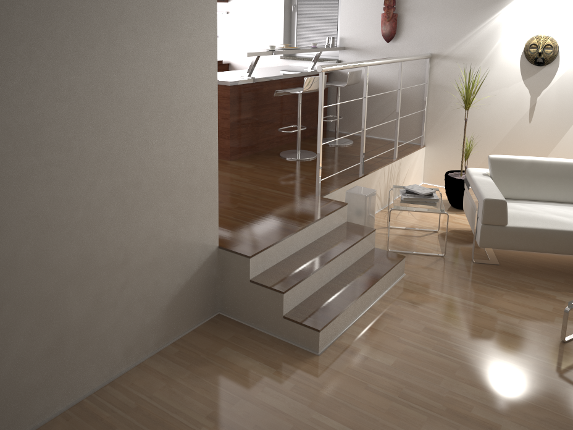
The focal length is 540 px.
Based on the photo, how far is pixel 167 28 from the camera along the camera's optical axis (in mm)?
2682

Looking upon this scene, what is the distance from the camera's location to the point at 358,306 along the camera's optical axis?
3.53 metres

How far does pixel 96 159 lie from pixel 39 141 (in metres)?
0.30

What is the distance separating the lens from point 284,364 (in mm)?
3109

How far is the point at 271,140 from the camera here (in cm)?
584

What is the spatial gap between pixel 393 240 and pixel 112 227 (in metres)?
2.69

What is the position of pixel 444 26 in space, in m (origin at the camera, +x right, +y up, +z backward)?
(1.71, 2.03, -5.59)

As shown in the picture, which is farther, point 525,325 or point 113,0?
point 525,325

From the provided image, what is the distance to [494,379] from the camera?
3017 millimetres

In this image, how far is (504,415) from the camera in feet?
9.09

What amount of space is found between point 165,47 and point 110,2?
1.27 ft

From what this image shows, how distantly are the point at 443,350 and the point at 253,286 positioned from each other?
1155mm

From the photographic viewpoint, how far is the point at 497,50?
5364mm

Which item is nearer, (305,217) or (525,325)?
(525,325)

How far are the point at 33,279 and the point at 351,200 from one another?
8.50ft

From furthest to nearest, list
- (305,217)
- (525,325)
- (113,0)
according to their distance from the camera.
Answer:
(305,217) > (525,325) > (113,0)

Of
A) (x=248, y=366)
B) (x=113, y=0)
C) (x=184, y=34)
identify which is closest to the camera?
(x=113, y=0)

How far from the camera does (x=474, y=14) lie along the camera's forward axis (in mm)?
5383

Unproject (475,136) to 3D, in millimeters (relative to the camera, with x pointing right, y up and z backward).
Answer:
(2047, 847, -5774)

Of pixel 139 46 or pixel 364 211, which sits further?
pixel 364 211

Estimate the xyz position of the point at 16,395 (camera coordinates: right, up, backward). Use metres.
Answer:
(-1.17, -0.77, -2.53)

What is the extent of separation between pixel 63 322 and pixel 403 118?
180 inches

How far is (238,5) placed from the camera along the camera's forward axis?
23.2ft
